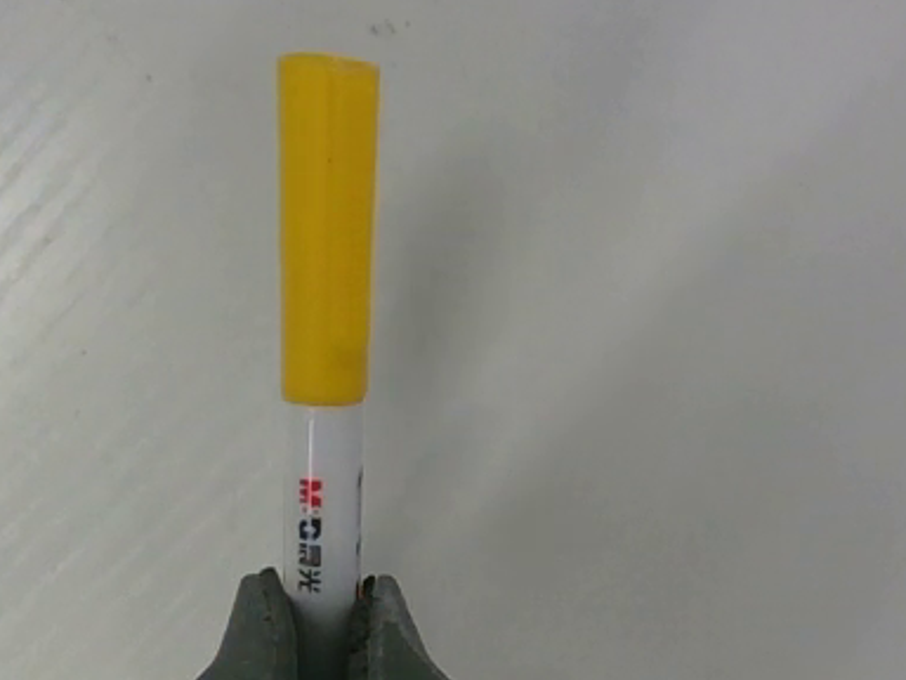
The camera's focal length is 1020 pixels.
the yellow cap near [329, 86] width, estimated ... 0.010 m
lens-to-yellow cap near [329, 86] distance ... 0.110 m
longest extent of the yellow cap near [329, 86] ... 0.039 m
